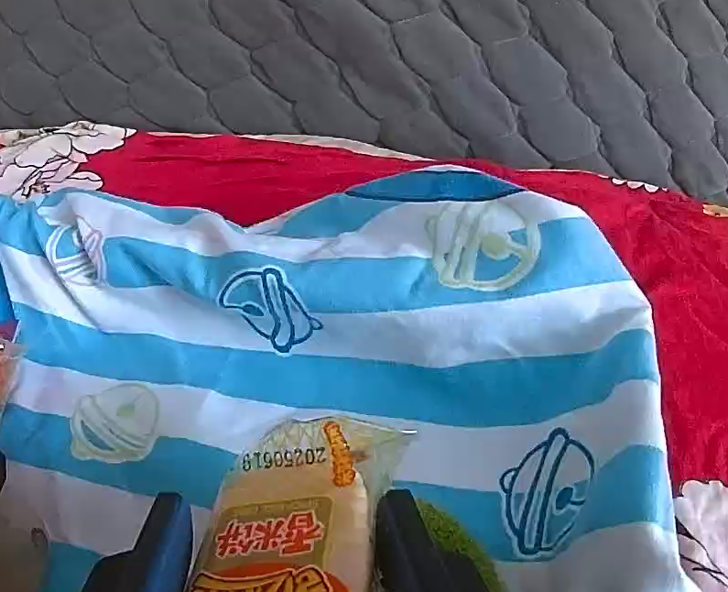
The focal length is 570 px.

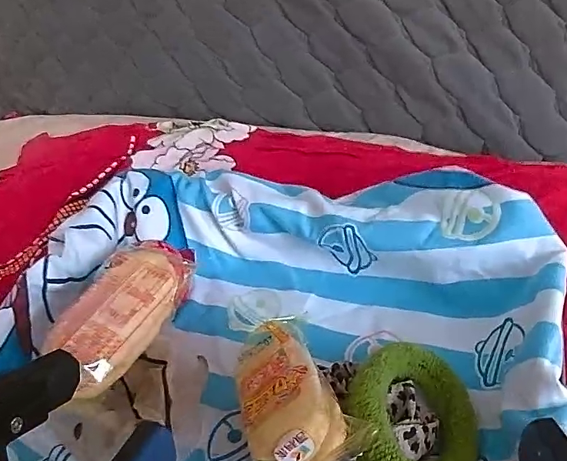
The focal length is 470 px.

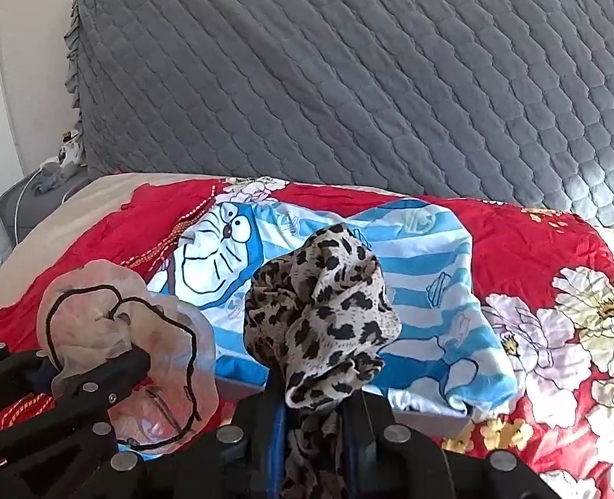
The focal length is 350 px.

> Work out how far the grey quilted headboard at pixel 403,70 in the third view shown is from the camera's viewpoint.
0.513 metres.
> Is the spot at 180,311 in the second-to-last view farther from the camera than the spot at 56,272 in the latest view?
No.
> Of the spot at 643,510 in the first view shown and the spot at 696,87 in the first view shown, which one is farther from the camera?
The spot at 696,87 in the first view shown.
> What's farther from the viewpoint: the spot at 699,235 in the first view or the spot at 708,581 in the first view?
The spot at 699,235 in the first view.
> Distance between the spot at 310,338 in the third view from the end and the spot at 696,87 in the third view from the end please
0.382 metres.
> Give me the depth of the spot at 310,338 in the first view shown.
0.193 metres.
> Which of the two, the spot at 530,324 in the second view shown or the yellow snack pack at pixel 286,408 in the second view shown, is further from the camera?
The spot at 530,324 in the second view shown.
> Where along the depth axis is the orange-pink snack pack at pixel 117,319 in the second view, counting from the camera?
0.209 metres.
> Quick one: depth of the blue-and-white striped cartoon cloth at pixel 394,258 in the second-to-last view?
0.270 metres.
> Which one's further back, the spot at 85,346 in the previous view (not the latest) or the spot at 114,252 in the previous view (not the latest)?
The spot at 114,252 in the previous view (not the latest).
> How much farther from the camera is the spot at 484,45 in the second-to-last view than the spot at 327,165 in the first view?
0.108 metres.
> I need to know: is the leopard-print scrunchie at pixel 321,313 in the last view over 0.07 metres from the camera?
Yes.
